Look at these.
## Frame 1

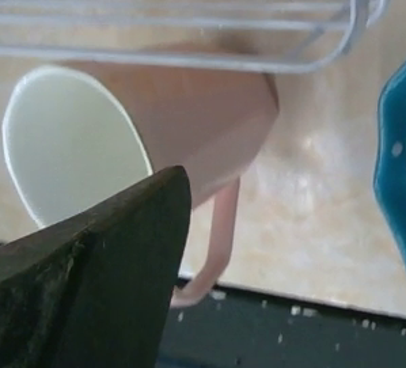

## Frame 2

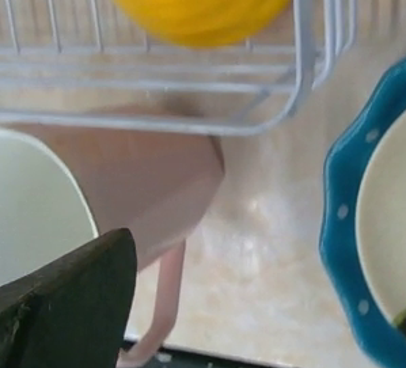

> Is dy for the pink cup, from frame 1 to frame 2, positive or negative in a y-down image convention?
positive
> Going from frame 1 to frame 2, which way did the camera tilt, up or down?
up
